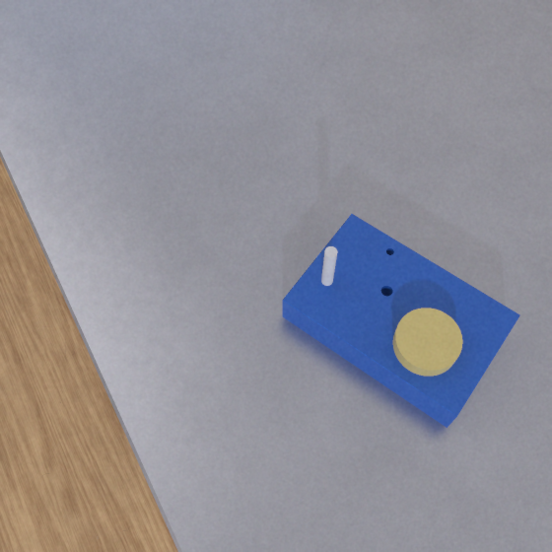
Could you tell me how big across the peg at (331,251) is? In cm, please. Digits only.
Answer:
0.7
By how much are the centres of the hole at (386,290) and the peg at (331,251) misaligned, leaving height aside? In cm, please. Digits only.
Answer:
3.5
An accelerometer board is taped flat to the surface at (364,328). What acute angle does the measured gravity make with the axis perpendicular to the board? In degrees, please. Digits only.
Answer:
0
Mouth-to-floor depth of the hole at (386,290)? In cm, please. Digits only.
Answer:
1.1
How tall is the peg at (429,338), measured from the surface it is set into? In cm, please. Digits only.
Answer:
1.0
